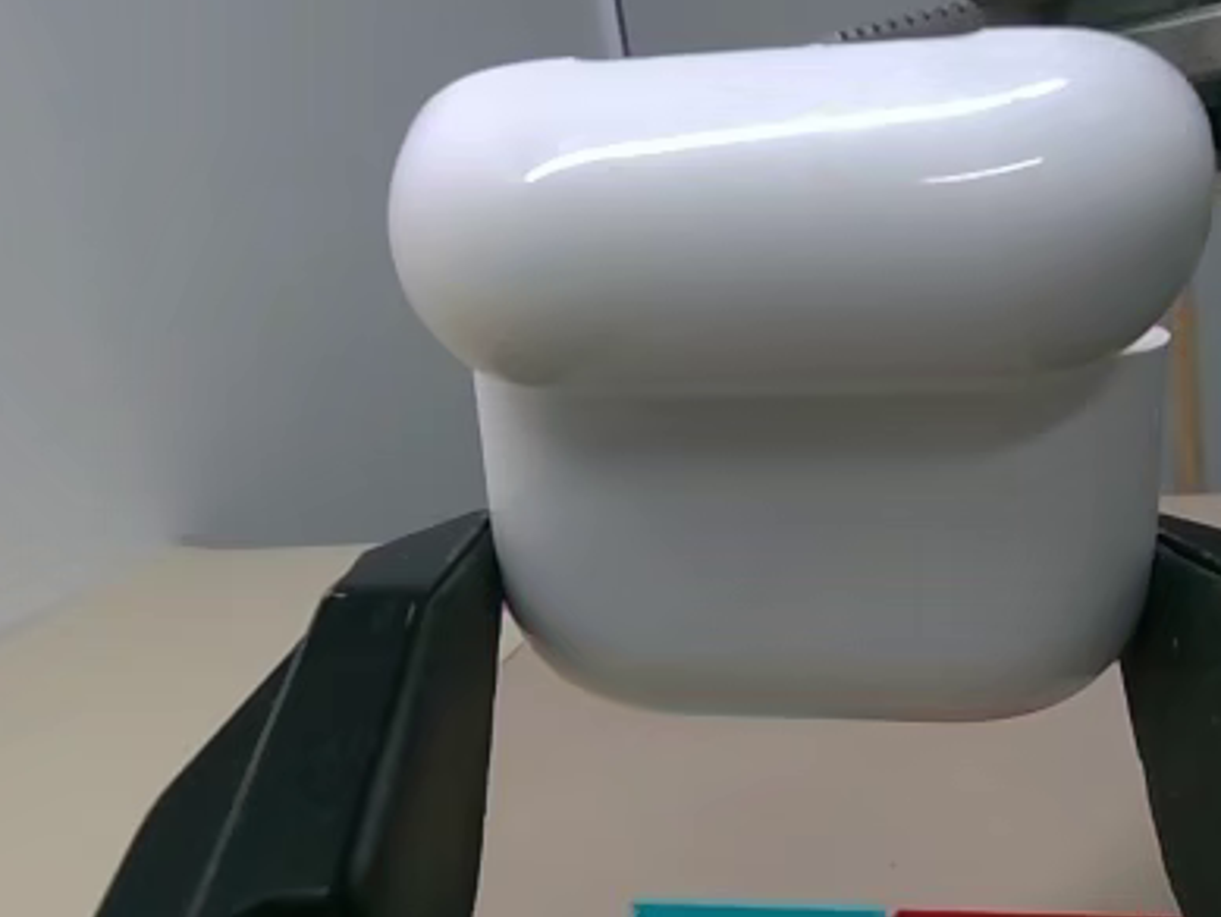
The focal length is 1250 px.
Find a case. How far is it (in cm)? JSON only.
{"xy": [814, 362], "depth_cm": 7.3}
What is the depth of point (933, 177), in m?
0.07
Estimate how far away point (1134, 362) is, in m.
0.08
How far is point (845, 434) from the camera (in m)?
0.08
